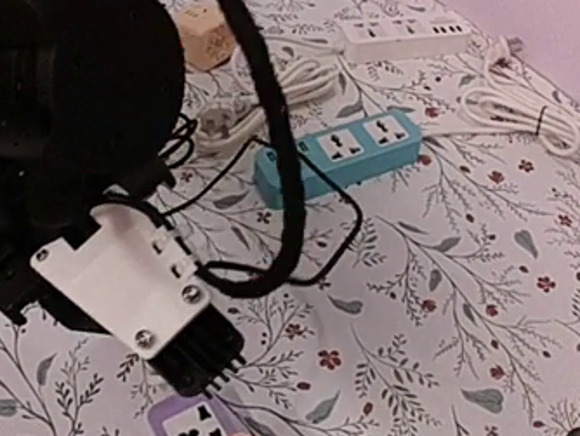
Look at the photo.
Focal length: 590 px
distant one of pixel (59, 424), the white power strip seen at (405, 35): the white power strip seen at (405, 35)
nearer the camera, pixel (537, 89) or pixel (94, 308): pixel (94, 308)
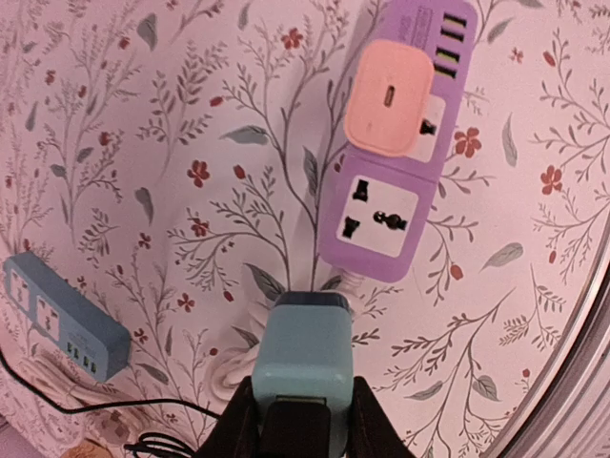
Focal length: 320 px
distant one of the blue power strip seen at (57, 315), the lilac plastic power strip seen at (386, 190): the blue power strip
nearer the camera, the salmon-pink rounded adapter seen at (388, 96) or the teal plastic plug block seen at (302, 353): the teal plastic plug block
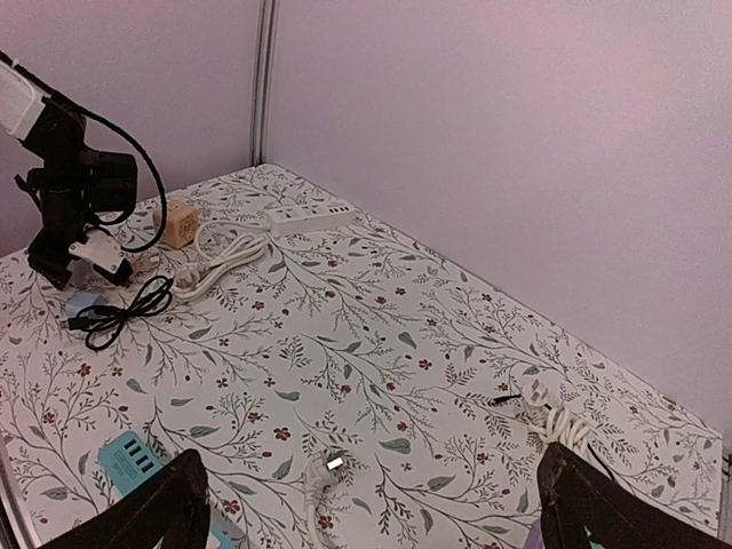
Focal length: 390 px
distant one of the teal power strip seen at (132, 460), pixel (235, 310): pixel (235, 310)
nearer the camera, pixel (470, 109) or pixel (413, 142): pixel (470, 109)
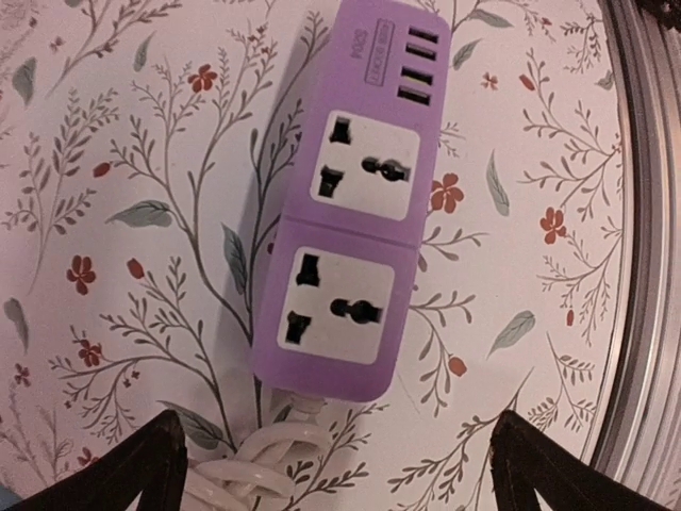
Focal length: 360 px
distant one of pixel (261, 257), the strip seen at (341, 213): pixel (261, 257)
nearer the camera, pixel (476, 116) or pixel (98, 317): pixel (98, 317)
